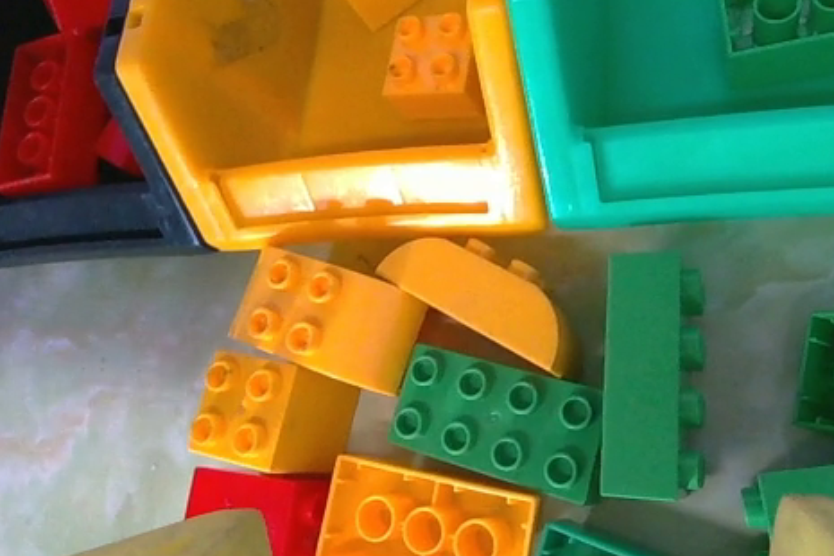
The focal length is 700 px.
Question: Want the long green brick located at (655, 348) closer to the image centre? Push it from which side, right or left?
Answer: right

Question: Relative to the orange-yellow bin located at (253, 70), is steering to the right a move toward or away from it?
Answer: away from

Question: Turning the photo upside down by flipping it top to bottom, on which side would the orange-yellow bin located at (253, 70) appear, right or left?
Answer: left

